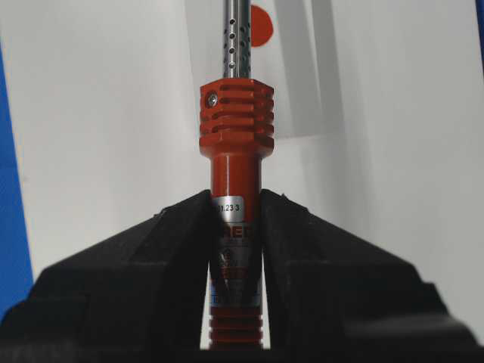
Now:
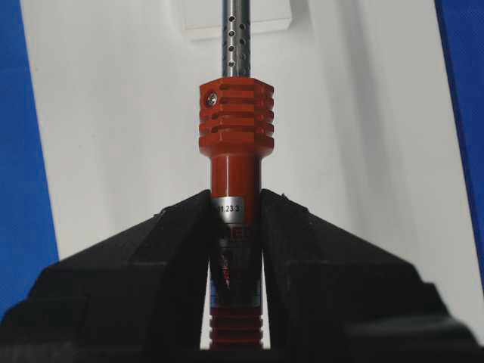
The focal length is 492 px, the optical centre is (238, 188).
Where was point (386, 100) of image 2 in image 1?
[426, 217]
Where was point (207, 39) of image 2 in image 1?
hidden
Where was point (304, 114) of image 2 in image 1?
hidden
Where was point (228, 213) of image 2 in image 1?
moved
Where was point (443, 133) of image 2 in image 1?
out of view
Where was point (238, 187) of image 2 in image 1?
moved
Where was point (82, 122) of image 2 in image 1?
[78, 237]
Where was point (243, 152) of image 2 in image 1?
moved
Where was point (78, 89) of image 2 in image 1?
[74, 199]
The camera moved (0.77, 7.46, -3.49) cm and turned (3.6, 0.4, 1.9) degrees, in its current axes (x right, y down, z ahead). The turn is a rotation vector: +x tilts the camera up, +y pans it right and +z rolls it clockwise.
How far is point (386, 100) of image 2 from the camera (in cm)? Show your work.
Same point in image 1: (426, 217)
Lens distortion: small
Corrected for the turn = (426, 217) rotated by (-3.6, -0.4, -1.9) degrees = (424, 242)
Disparity in y = 242 − 100 = 142 px
Pixels from centre = 242 − 188 = 54 px
Depth = (focal length × move down − pixels from centre × move ahead) / disparity = (492 × 7.46 − 54 × (-3.49)) / 142 = (3670.32 − (-188.46)) / 142 = 3858.78 / 142 = 27.2 cm
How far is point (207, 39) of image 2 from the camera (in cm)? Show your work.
Same point in image 1: hidden, so can't triangulate
Depth ≈ 26.8 cm
